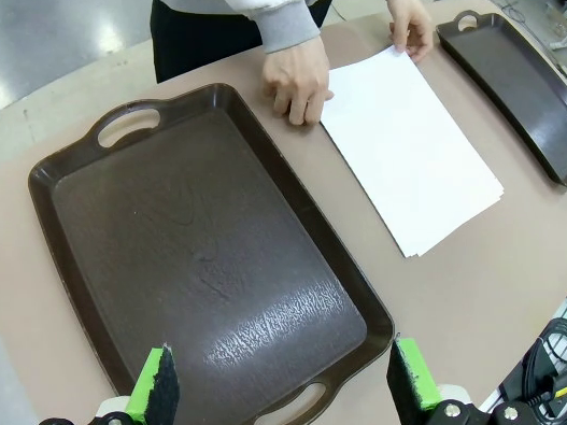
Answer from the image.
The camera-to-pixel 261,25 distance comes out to 17.8 in.
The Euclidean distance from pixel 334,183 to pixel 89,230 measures 11.9 in.
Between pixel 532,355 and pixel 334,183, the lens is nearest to pixel 334,183.
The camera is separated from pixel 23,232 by 15.5 in.
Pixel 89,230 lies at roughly 16.0 in from the camera.
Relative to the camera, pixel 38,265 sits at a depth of 15.2 in.
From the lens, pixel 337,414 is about 15.0 in away.
